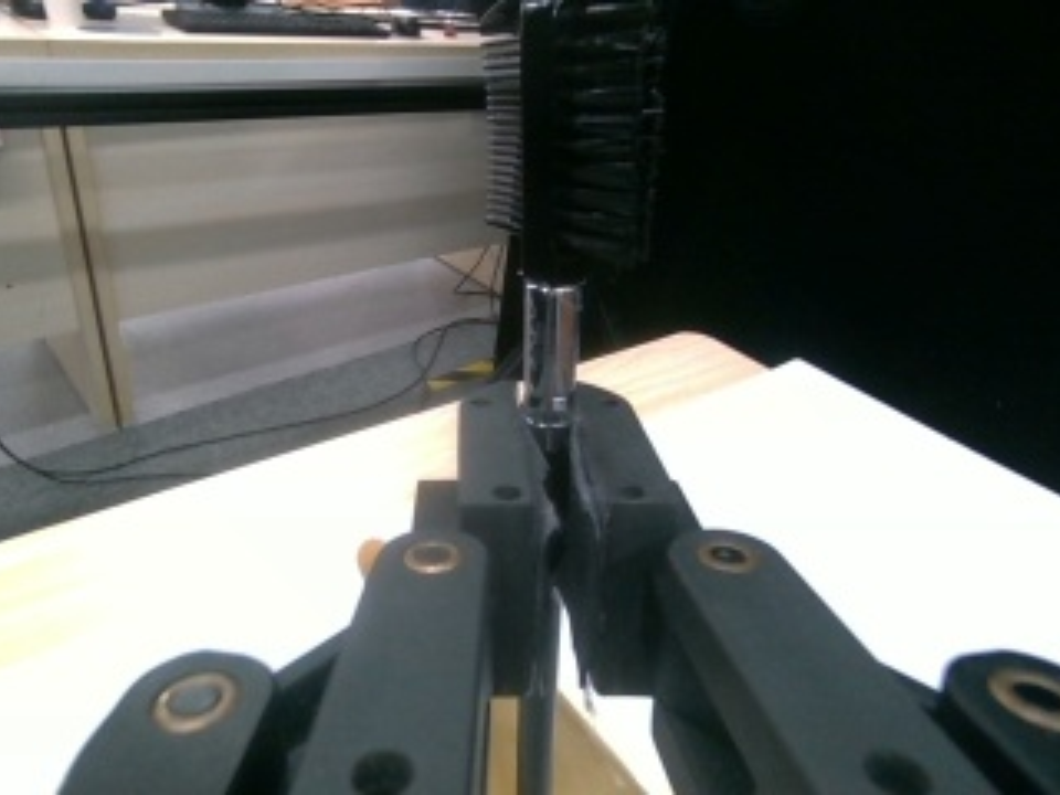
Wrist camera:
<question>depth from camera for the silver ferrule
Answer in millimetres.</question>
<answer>89 mm</answer>
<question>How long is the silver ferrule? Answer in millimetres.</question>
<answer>19 mm</answer>
